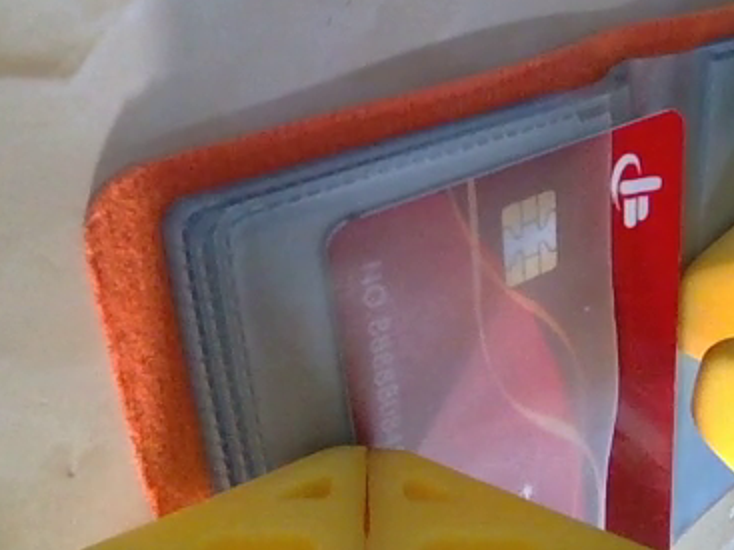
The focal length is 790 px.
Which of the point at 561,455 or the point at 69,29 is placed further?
the point at 561,455

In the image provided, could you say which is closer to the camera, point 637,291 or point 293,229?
point 293,229

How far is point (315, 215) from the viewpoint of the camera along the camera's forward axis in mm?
81

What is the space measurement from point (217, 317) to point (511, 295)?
0.123 feet

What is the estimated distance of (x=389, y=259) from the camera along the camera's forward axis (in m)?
0.087

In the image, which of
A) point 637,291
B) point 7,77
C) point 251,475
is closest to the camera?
point 7,77

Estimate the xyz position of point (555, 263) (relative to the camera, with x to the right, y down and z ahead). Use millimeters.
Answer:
(24, -2, 100)

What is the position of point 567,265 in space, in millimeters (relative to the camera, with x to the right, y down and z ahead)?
(26, -1, 101)

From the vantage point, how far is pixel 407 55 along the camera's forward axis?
0.091 m

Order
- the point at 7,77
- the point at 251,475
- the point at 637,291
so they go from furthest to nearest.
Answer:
the point at 637,291 → the point at 251,475 → the point at 7,77

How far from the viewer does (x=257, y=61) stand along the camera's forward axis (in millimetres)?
80

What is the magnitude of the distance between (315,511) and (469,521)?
0.57 inches

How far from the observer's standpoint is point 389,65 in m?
0.089

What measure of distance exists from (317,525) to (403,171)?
37mm

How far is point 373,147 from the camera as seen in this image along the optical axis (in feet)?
0.289

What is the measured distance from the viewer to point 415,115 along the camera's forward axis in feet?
0.303

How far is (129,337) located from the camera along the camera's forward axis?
80 millimetres

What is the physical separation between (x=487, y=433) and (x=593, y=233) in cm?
2.9

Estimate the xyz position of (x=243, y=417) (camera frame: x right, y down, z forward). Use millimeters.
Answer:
(-13, 15, 85)

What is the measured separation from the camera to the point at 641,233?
10.6 cm

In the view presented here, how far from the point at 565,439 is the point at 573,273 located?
0.025 metres
